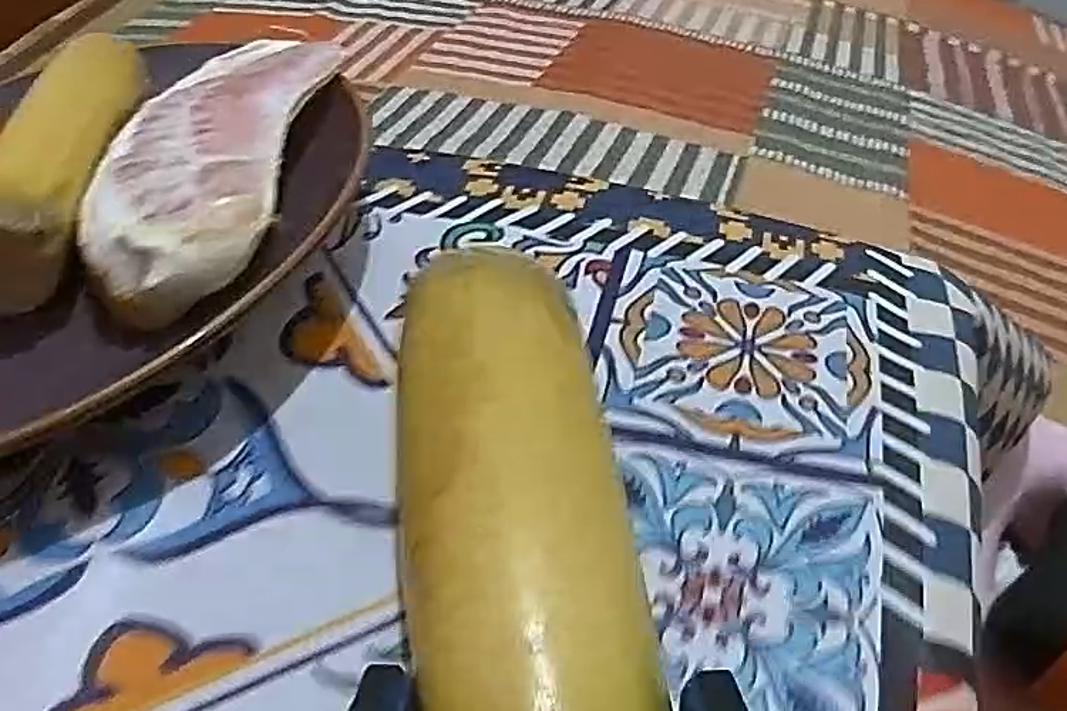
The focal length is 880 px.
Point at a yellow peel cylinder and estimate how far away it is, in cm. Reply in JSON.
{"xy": [522, 590], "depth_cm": 11.9}
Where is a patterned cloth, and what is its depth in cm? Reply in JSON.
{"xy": [625, 44], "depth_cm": 71.7}
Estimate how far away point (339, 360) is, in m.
0.191
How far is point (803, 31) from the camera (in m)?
0.771
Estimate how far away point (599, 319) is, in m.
0.204
